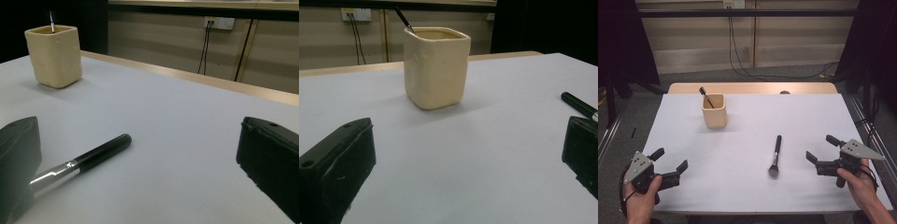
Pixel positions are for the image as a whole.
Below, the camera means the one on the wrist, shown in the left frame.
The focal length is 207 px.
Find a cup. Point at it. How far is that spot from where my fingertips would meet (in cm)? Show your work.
Where the fingertips would meet: pixel (136, 121), depth ~ 11.2 cm
Cup: pixel (54, 55), depth ~ 38.0 cm
Ahead = object depth - fingertip depth = 38.0 - 11.2 = 26.8 cm
Right of the fingertips ~ -13.0 cm
Down from the fingertips ~ -10.6 cm
Straight-line distance = sqrt(ahead**2 + right**2 + down**2) = sqrt(26.8**2 + (-13.0)**2 + (-10.6)**2) = 31.6 cm
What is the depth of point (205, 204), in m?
0.194
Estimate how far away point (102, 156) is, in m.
0.239
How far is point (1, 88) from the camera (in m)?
0.432
